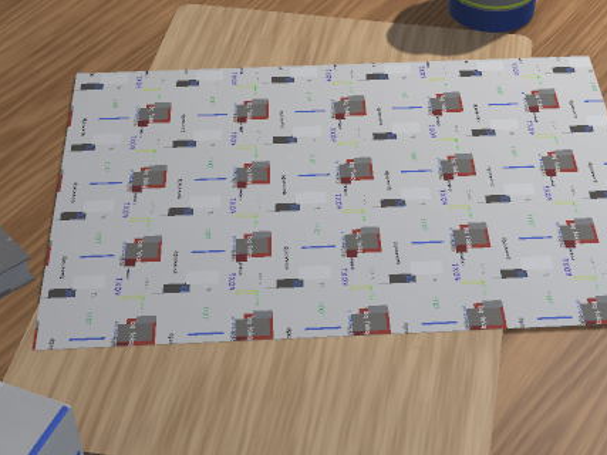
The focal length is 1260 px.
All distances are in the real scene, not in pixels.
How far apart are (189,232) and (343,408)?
13.5cm

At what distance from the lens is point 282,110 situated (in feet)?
2.29

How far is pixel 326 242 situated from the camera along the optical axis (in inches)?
24.48

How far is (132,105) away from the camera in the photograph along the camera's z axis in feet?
2.31

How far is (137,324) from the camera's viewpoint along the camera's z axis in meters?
0.58

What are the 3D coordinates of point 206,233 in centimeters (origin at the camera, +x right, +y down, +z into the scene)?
(-4.8, 0.3, 62.8)

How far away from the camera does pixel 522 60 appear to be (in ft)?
2.39

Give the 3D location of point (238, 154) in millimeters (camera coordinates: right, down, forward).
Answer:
(-35, -39, 673)

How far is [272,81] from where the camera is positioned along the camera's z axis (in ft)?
2.36

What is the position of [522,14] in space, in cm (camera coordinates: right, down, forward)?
(13.1, -12.7, 74.7)

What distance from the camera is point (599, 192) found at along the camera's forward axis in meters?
0.64

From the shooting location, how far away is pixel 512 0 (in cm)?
73.6

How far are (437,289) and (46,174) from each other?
0.22 meters

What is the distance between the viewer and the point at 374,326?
1.904 ft
